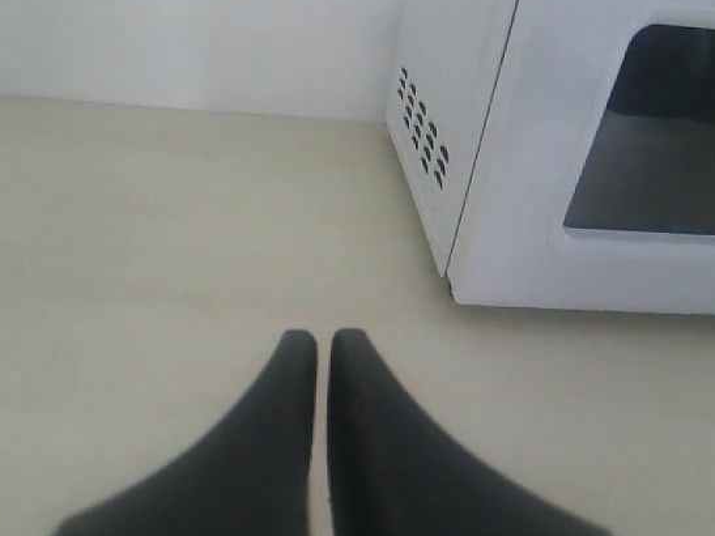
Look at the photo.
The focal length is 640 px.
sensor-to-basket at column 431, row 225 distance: Not in view.
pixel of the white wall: column 153, row 9
